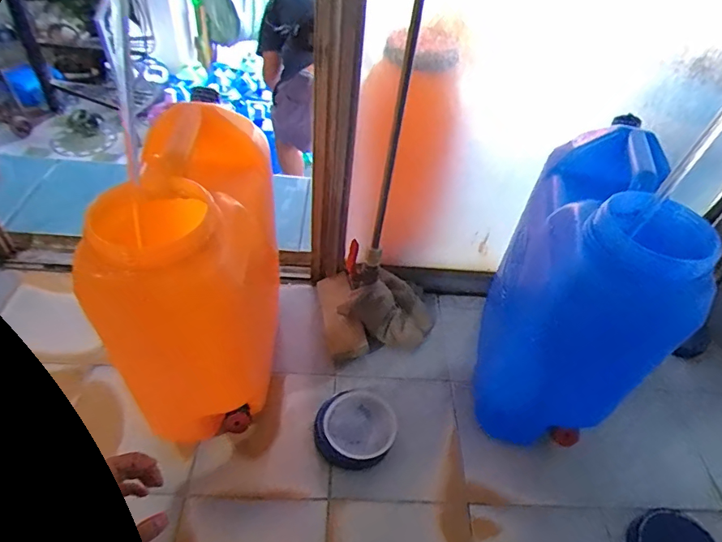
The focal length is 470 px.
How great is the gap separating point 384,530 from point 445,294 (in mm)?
453

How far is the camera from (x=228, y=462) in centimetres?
69.4

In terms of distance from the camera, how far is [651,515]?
68.2cm

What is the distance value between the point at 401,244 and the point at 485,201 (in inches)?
6.84

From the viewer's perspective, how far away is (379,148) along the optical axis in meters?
0.704

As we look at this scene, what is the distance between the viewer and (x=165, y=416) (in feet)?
1.994

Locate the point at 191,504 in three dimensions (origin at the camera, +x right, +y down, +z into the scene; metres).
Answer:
(-0.235, 0.324, 0.651)

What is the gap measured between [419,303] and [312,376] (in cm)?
25.3

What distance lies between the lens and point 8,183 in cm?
108.1

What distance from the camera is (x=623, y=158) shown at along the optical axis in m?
0.609

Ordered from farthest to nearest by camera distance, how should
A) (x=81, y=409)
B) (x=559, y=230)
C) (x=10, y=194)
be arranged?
(x=10, y=194), (x=81, y=409), (x=559, y=230)

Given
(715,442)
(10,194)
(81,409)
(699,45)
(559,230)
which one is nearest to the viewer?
(559,230)

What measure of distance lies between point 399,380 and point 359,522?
0.785 ft

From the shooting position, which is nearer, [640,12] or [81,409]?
[640,12]

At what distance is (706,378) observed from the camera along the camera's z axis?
0.893 m

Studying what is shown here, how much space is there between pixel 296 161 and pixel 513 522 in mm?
2063

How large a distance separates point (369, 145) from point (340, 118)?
0.190ft

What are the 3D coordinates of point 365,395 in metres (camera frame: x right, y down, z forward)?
(0.007, 0.206, 0.776)

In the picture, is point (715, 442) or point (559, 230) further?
point (715, 442)

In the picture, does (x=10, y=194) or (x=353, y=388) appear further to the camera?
(x=10, y=194)

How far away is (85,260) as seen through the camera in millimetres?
445

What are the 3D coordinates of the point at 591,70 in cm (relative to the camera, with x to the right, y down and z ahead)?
(33.6, -29.3, 68.3)

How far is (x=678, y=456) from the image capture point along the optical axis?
2.499 ft
